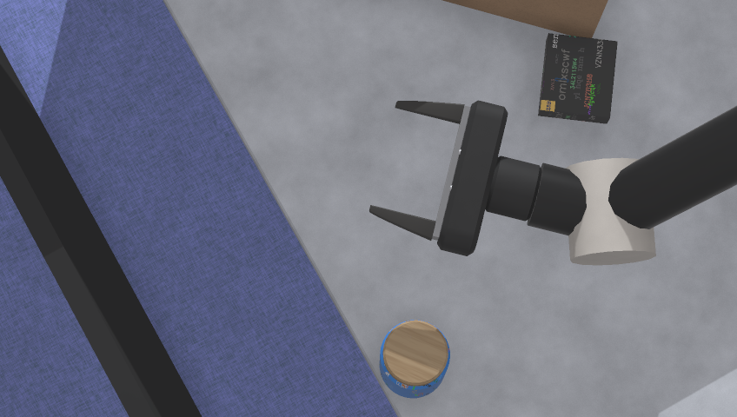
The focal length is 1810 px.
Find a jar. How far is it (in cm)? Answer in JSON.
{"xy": [414, 359], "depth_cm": 167.1}
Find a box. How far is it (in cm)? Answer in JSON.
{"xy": [578, 78], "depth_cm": 181.2}
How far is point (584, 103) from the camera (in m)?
1.807
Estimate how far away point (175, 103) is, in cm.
257.6
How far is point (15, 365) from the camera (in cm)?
250.5
